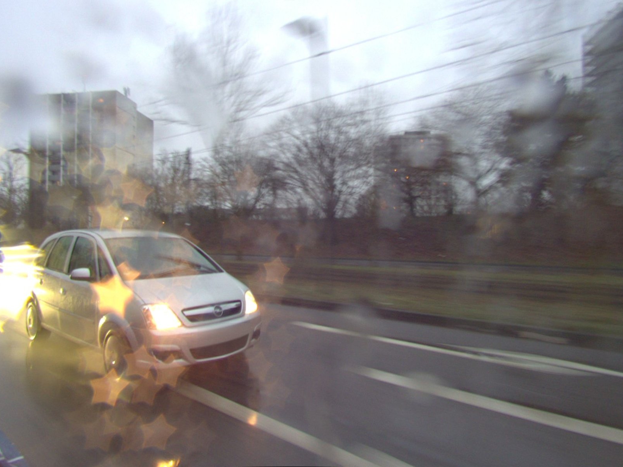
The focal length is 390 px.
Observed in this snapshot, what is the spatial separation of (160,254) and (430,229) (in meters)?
30.8

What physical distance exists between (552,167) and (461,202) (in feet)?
25.8

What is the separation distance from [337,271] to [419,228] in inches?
849

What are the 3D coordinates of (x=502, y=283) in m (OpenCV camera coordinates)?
(5.18, 1.32, 10.82)

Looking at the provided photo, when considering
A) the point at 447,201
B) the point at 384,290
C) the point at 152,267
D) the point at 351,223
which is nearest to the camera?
the point at 152,267

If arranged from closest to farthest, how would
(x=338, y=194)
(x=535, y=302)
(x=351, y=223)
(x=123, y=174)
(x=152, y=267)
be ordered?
(x=152, y=267)
(x=535, y=302)
(x=351, y=223)
(x=338, y=194)
(x=123, y=174)

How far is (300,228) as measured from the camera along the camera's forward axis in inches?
1671

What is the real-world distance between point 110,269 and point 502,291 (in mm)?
8468

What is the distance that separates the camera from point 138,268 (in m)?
4.97

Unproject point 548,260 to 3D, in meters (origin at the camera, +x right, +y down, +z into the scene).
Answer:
(14.60, 1.59, 24.78)

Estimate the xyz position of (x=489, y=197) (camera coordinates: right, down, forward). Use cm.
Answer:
(1273, -252, 2856)

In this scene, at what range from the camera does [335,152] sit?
32690 mm

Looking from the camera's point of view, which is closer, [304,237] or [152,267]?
[152,267]

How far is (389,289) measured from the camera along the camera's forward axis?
30.9ft

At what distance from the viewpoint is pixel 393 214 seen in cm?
4071

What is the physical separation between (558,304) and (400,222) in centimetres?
2985

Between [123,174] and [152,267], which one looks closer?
[152,267]

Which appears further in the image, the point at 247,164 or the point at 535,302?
the point at 247,164

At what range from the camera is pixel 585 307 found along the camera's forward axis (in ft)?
23.3

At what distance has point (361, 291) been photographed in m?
9.04

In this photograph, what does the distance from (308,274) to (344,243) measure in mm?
22505

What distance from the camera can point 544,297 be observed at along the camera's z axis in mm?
8270

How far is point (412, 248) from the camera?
31.4m
